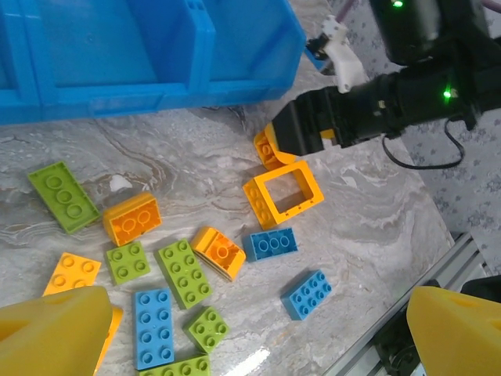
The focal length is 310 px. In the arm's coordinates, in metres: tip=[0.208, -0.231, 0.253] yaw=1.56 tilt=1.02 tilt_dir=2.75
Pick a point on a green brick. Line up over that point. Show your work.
Green brick: at (55, 183)
Spot straight below the gripper: (122, 327)
Gap right in the picture ≈ -0.084 m
Gap up in the picture ≈ 0.118 m
Picture right, in the arm's axes = (cos(yaw), sin(yaw)) = (cos(1.56), sin(1.56)) = (0.011, 1.000)
Picture up, in the arm's axes = (-sin(yaw), cos(yaw)) = (-1.000, 0.011)
Move = gap right × picture right + gap up × picture up = -0.084 × (0.011, 1.000) + 0.118 × (-1.000, 0.011) = (-0.119, -0.083) m
Goal = tip + move = (0.208, -0.231) + (-0.119, -0.083) = (0.089, -0.314) m
Distance to move = √((-0.119)² + (-0.083)²) = 0.145 m
Lined up to begin with (within 0.02 m)? 0.145 ≥ 0.02, so no
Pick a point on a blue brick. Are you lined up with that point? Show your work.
Blue brick: at (153, 352)
Spot straight below the gripper: (122, 327)
Gap right in the picture ≈ 0.026 m
Gap up in the picture ≈ -0.020 m
Picture right, in the arm's axes = (cos(yaw), sin(yaw)) = (cos(1.56), sin(1.56)) = (0.011, 1.000)
Picture up, in the arm's axes = (-sin(yaw), cos(yaw)) = (-1.000, 0.011)
Move = gap right × picture right + gap up × picture up = 0.026 × (0.011, 1.000) + (-0.020) × (-1.000, 0.011) = (0.020, 0.026) m
Goal = tip + move = (0.208, -0.231) + (0.020, 0.026) = (0.228, -0.205) m
Distance to move = √(0.020² + 0.026²) = 0.033 m
Lined up (within 0.02 m)? 0.033 ≥ 0.02, so no
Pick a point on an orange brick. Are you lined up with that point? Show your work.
Orange brick: at (131, 218)
Spot straight below the gripper: (122, 327)
Gap right in the picture ≈ -0.015 m (measured parallel to the ground, though from here the point appears right of the landing spot)
Gap up in the picture ≈ 0.092 m
Picture right, in the arm's axes = (cos(yaw), sin(yaw)) = (cos(1.56), sin(1.56)) = (0.011, 1.000)
Picture up, in the arm's axes = (-sin(yaw), cos(yaw)) = (-1.000, 0.011)
Move = gap right × picture right + gap up × picture up = -0.015 × (0.011, 1.000) + 0.092 × (-1.000, 0.011) = (-0.092, -0.014) m
Goal = tip + move = (0.208, -0.231) + (-0.092, -0.014) = (0.116, -0.245) m
Distance to move = √((-0.092)² + (-0.014)²) = 0.093 m
Lined up (within 0.02 m)? 0.093 ≥ 0.02, so no
